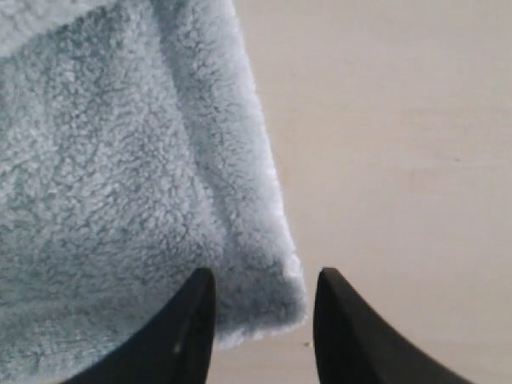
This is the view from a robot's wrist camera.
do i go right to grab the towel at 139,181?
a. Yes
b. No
b
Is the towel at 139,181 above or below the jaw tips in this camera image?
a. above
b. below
a
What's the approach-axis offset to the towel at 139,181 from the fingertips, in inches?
0.7 in.
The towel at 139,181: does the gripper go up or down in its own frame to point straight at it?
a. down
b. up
b
